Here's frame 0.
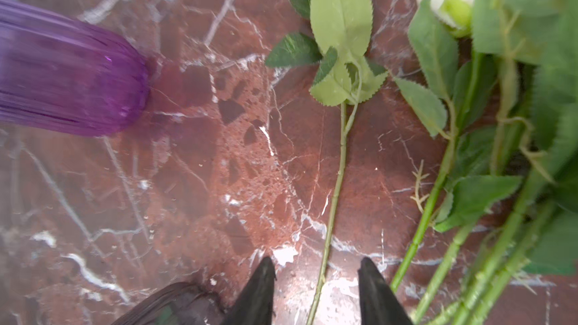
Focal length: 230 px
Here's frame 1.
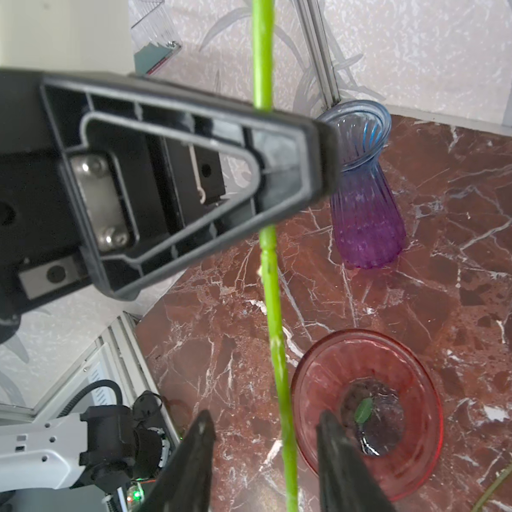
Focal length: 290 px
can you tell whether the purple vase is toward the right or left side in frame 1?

right

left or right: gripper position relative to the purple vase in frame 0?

right

